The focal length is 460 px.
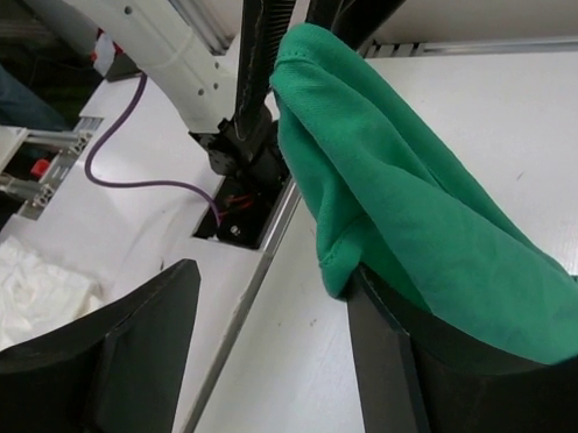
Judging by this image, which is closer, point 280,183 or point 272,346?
point 272,346

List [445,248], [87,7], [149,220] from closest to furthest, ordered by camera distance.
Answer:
[445,248] < [87,7] < [149,220]

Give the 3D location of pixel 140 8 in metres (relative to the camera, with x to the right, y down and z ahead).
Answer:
(-0.126, -0.176, 0.382)

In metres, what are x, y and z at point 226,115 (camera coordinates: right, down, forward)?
(-0.066, -0.107, 0.486)

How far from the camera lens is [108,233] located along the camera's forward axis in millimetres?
724

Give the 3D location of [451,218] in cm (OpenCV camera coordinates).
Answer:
(4.5, 0.0, 12.6)

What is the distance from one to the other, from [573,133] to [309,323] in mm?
344

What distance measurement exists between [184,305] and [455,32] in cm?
63.8

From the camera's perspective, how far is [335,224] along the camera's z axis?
0.431 ft

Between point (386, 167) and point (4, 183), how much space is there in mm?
988

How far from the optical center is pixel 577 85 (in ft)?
1.641

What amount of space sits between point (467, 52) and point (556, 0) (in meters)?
0.112

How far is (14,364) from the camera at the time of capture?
6.5 cm

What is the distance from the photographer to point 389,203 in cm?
12.0

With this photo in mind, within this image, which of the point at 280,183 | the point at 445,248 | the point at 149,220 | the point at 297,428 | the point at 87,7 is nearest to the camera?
the point at 445,248

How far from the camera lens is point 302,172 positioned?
0.436ft

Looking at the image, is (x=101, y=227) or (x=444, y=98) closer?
(x=444, y=98)

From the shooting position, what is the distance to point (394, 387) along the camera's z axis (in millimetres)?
81

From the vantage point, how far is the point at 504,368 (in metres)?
0.068

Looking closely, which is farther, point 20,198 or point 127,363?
point 20,198

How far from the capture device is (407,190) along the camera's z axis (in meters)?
0.121

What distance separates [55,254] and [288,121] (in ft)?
2.452

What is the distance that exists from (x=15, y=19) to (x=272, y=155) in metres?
2.412
